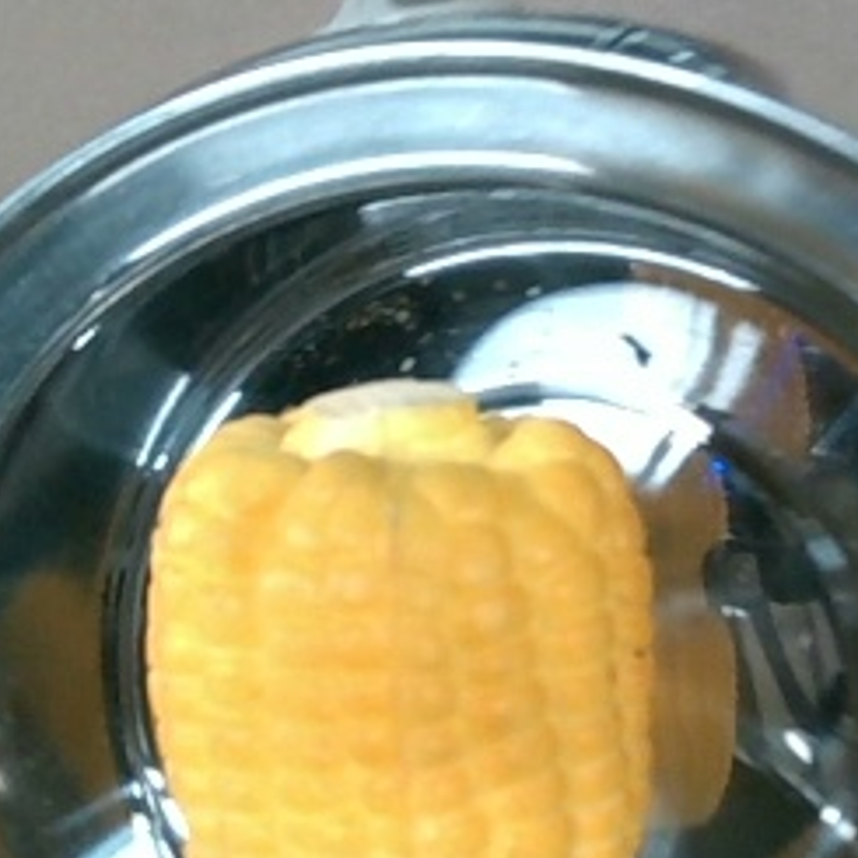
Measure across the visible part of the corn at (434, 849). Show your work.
Real span ≈ 4.2 cm
Edges: (187, 849), (635, 849)
Span in pixels = 635 - 187 = 448 px
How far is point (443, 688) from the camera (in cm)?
11.7
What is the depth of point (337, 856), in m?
0.120
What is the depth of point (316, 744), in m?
0.117
